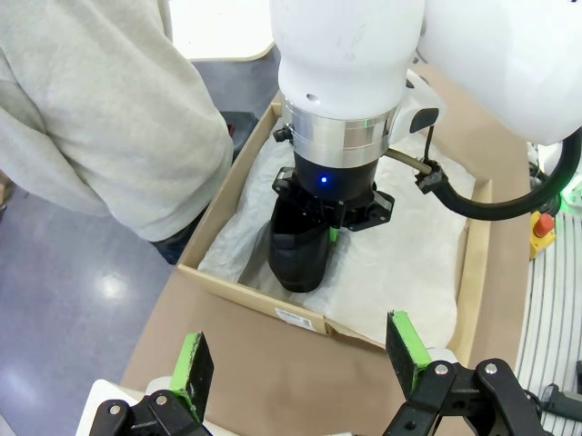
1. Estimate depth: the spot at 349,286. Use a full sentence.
Relative to the camera, the spot at 349,286 sits at a depth of 39.0 cm.
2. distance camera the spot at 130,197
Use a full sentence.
The picture puts the spot at 130,197 at a depth of 53.2 cm.
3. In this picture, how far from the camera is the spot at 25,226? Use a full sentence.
The camera is separated from the spot at 25,226 by 205.8 cm.
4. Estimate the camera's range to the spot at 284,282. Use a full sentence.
From the lens, the spot at 284,282 is about 40.4 cm away.
